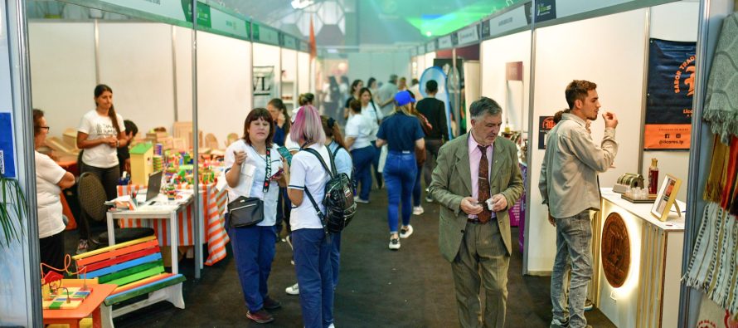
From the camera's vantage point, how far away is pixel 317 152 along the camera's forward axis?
11.7 feet

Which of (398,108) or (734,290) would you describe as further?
(398,108)

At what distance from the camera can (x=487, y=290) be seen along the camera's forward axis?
343cm

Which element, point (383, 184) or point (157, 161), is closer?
point (157, 161)

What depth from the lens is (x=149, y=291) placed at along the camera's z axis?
423cm

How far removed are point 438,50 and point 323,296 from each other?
25.3 feet

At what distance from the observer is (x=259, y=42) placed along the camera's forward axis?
757cm

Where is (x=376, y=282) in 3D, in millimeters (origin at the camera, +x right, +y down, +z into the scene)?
(63, 954, 5207)

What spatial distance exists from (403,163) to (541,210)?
1.43 m

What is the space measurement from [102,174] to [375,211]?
3.26 meters

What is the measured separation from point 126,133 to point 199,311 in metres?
3.14

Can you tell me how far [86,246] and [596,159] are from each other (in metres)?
4.41

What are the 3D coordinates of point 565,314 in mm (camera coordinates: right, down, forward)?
(1228, 940, 4051)

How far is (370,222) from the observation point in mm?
7453

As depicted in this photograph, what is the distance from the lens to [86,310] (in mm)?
3150

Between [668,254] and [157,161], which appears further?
[157,161]

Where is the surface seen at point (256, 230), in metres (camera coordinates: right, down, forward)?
(-0.71, 0.42, 4.11)

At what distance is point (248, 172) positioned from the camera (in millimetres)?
4078

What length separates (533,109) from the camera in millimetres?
5051

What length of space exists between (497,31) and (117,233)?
145 inches

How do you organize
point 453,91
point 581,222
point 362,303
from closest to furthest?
point 581,222, point 362,303, point 453,91

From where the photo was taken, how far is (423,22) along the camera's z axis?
68.9 ft

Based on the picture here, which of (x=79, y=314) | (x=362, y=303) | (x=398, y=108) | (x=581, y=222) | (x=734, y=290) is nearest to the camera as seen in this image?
(x=734, y=290)
